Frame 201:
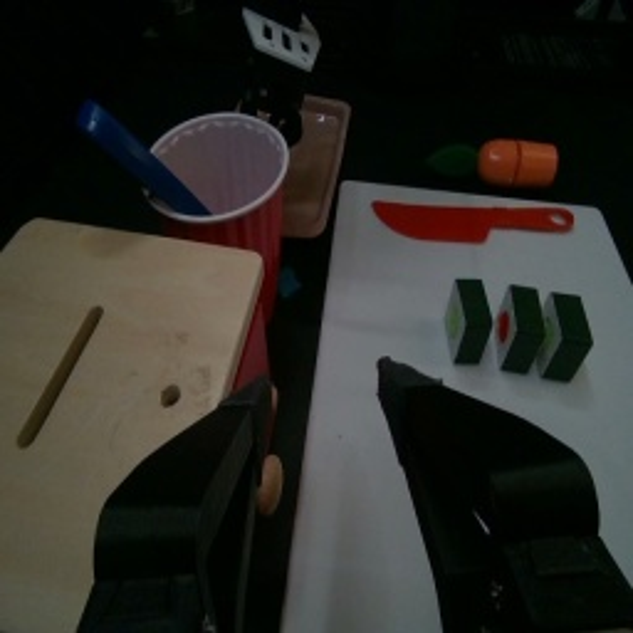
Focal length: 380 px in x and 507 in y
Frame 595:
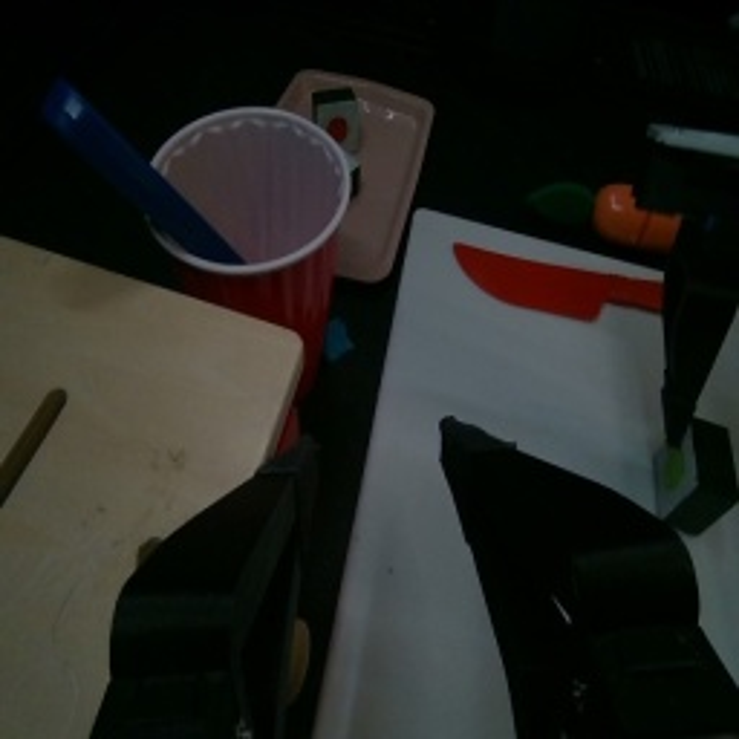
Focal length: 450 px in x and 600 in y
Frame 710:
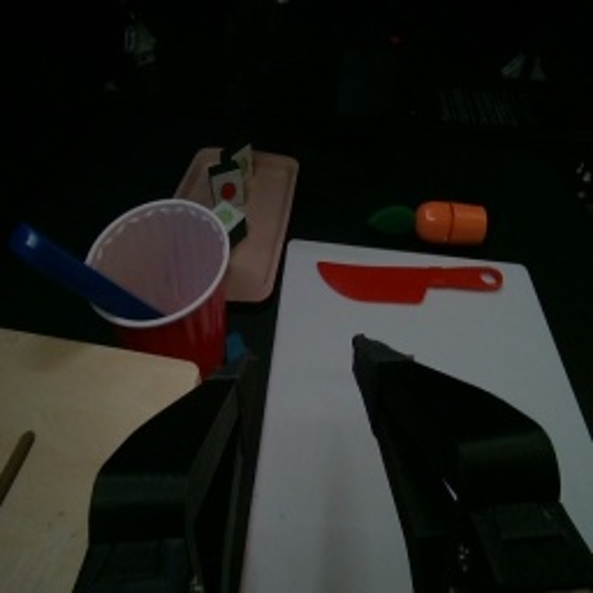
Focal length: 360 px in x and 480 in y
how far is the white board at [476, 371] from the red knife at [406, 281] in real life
About 9.3 cm.

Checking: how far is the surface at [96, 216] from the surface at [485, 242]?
About 45.2 cm.

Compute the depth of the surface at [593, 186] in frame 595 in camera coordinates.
About 39.1 cm.

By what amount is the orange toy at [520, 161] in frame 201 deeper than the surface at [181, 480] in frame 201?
About 29.3 cm.

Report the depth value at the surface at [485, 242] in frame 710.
About 40.1 cm.

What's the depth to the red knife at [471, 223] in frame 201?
About 35.8 cm.

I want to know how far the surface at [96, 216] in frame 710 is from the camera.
About 42.0 cm.

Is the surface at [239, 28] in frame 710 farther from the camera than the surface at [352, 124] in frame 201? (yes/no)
Yes.

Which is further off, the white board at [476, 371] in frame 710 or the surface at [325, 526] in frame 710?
The white board at [476, 371] in frame 710.

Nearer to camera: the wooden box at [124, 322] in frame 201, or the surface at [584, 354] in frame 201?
The wooden box at [124, 322] in frame 201.

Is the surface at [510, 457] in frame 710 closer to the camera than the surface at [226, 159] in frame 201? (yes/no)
Yes.

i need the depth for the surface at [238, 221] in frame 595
About 25.0 cm.

